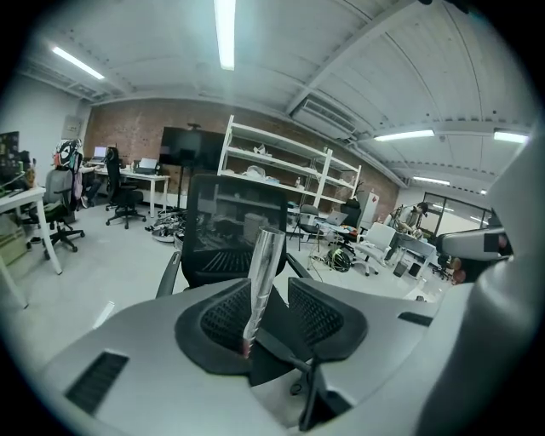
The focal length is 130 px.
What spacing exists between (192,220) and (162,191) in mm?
2938

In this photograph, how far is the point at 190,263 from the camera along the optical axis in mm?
474

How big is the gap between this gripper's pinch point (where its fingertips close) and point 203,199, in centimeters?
53.0

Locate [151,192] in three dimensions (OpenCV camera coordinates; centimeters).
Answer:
(-216.2, -43.6, 181.7)

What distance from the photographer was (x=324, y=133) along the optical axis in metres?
2.85

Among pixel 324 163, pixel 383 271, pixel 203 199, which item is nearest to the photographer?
pixel 203 199

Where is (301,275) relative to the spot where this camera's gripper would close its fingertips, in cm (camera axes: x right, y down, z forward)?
(13.0, 21.4, 43.4)

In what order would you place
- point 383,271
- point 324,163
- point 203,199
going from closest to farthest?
point 203,199 → point 383,271 → point 324,163

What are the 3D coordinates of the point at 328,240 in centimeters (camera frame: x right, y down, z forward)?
(146.0, 62.6, 312.4)

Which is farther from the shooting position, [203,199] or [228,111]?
[228,111]

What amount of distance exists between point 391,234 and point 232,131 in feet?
11.80

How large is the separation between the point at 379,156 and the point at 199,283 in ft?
18.38

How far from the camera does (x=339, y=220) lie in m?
1.72

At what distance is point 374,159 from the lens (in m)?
3.20

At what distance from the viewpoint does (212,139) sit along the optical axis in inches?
81.90

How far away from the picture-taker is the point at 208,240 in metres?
0.52

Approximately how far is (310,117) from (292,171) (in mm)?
1292

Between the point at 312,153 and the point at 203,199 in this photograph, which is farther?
the point at 312,153

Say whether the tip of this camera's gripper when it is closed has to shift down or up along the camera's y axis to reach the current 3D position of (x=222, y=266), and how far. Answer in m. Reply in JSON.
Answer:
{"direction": "down", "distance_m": 0.186}

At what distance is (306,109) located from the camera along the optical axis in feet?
6.85

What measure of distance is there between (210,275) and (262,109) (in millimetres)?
3277

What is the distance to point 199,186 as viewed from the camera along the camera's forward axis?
522 millimetres

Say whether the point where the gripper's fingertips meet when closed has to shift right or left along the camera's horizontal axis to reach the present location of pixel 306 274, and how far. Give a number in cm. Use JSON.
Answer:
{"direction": "right", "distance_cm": 15.6}

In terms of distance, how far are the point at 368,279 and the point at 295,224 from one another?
75.08 inches

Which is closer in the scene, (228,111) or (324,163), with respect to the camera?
(228,111)

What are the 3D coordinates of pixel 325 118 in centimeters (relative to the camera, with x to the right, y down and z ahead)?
(114.5, -205.2, 222.4)

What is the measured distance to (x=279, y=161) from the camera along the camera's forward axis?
7.564 feet
